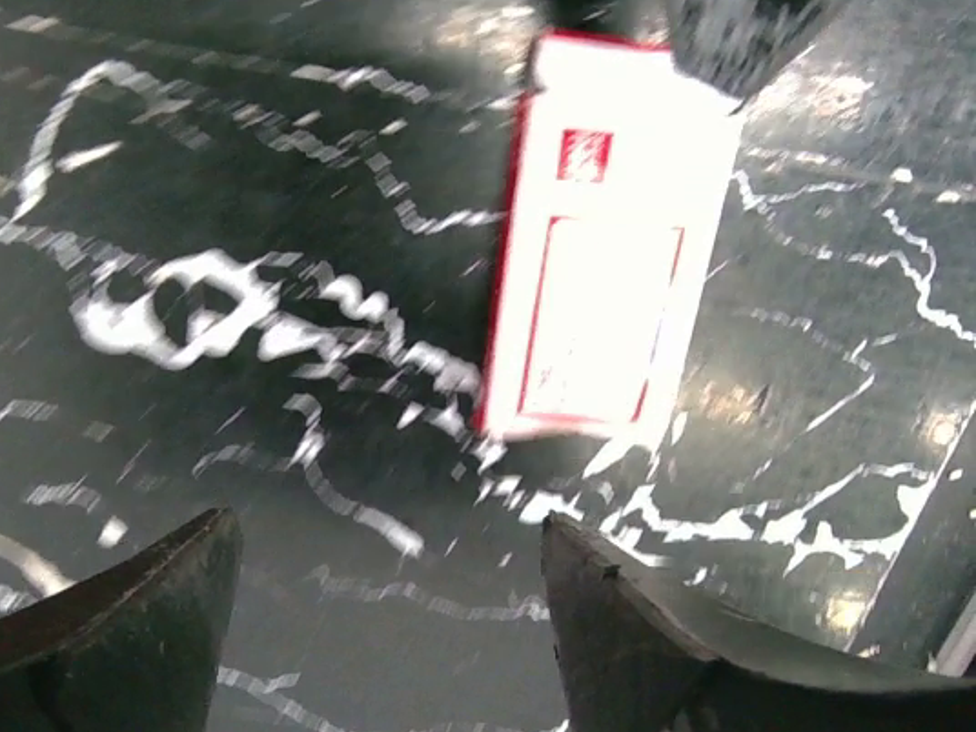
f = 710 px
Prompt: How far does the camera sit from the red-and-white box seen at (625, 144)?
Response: 5.1 inches

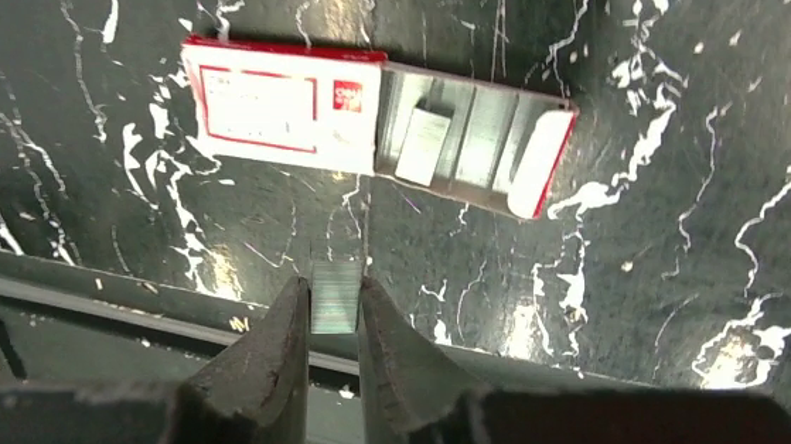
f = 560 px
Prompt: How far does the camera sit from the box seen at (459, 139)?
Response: 7.1 inches

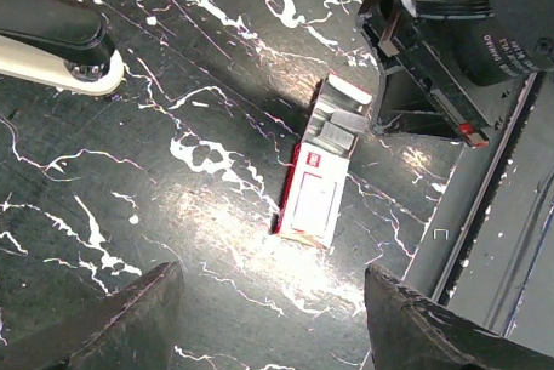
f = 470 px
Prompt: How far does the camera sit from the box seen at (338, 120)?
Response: 13.8 inches

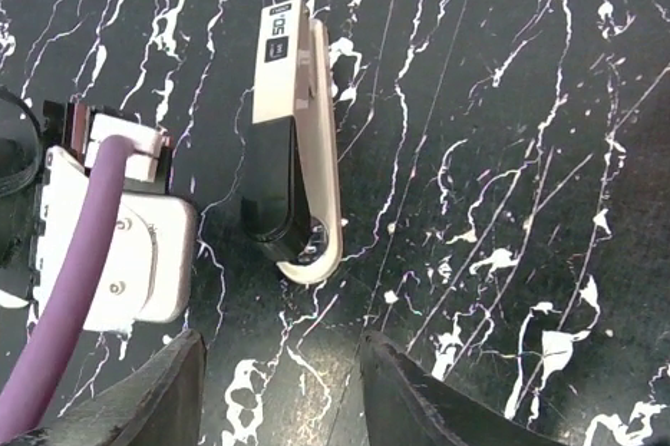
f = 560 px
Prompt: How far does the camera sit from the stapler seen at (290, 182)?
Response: 10.1 inches

